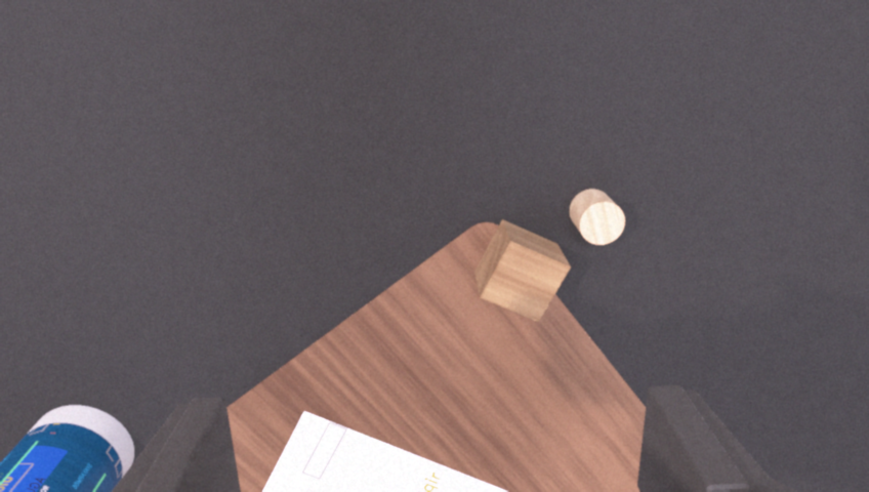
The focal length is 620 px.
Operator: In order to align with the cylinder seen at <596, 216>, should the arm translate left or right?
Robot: Pretty sure it's right.
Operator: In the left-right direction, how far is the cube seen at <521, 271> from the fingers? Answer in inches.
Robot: About 1.6 inches to the right.
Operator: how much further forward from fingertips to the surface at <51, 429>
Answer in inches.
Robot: Around 6.3 inches forward.
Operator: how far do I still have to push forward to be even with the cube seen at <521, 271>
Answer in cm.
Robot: Looks like 15.2 centimetres.
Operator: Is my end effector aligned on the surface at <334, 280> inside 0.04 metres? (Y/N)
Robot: N
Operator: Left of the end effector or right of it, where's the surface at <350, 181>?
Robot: The answer is left.
